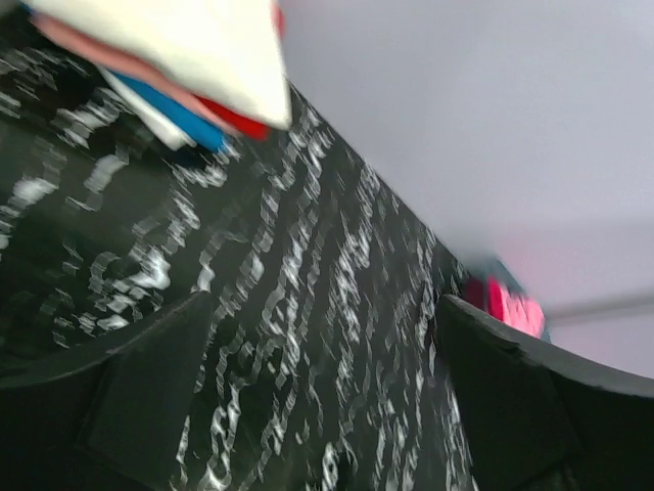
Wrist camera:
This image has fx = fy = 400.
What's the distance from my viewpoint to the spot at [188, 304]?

Roughly 5.1 inches.

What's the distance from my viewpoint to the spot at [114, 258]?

Roughly 14.8 inches.

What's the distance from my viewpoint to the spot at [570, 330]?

Roughly 39.0 inches.

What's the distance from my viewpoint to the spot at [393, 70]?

Roughly 24.0 inches.

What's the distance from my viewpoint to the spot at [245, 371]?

Roughly 17.5 inches.

